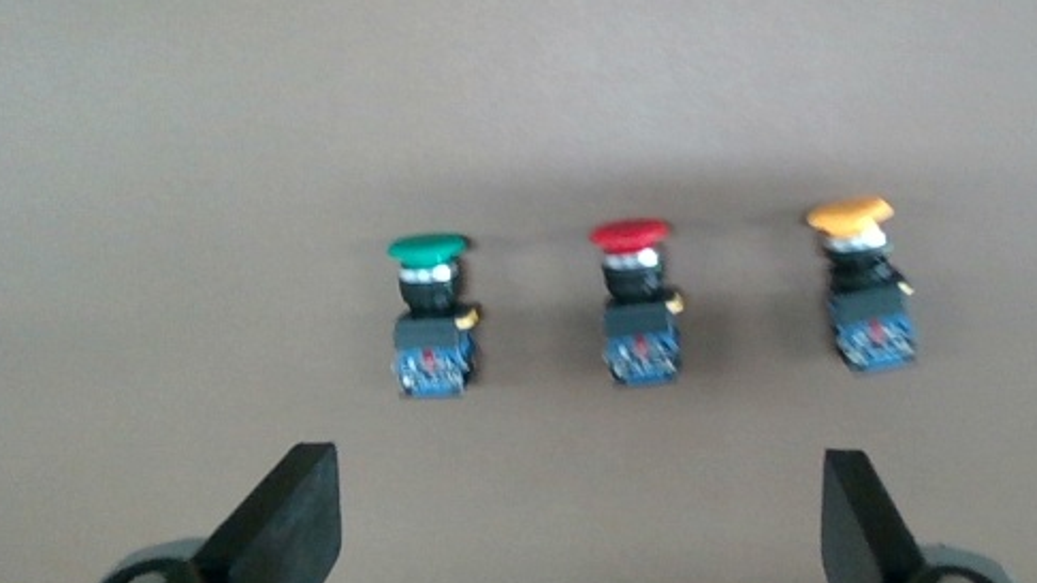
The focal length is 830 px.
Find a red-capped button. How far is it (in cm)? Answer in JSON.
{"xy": [621, 235], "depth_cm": 40.0}
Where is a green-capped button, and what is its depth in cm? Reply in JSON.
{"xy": [417, 250], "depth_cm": 40.7}
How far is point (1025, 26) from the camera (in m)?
0.41
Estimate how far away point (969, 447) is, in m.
0.42
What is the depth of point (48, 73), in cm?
43.9
